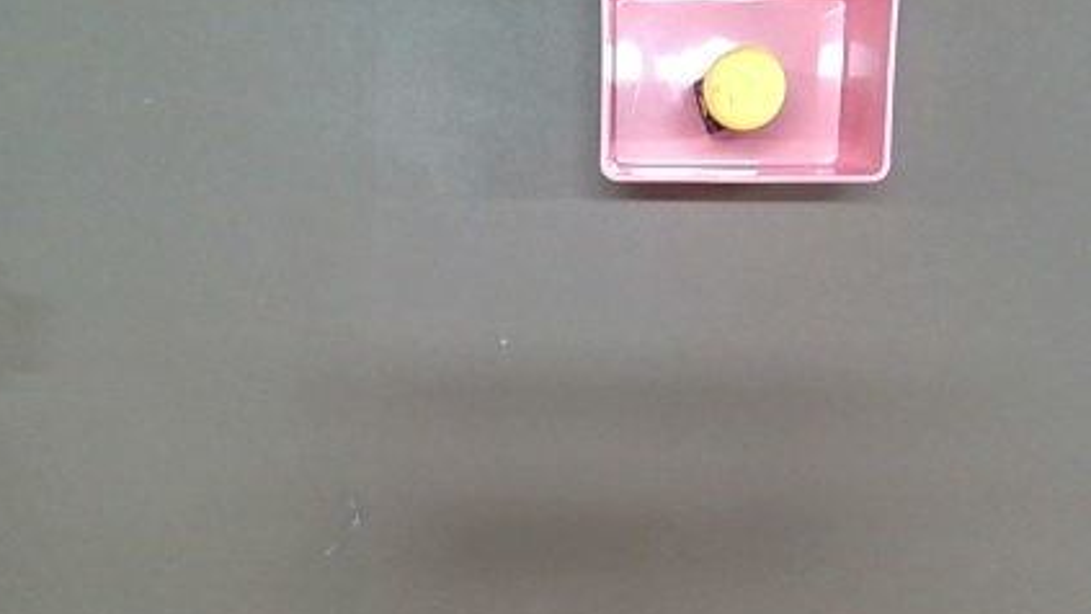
The distance of the yellow button seen at (746, 81) from the pink tray seen at (677, 9) is about 9.6 centimetres.
The camera sees the pink tray at a depth of 54.0 centimetres.
To fit around the yellow button, the fingers should spread 3.9 centimetres.
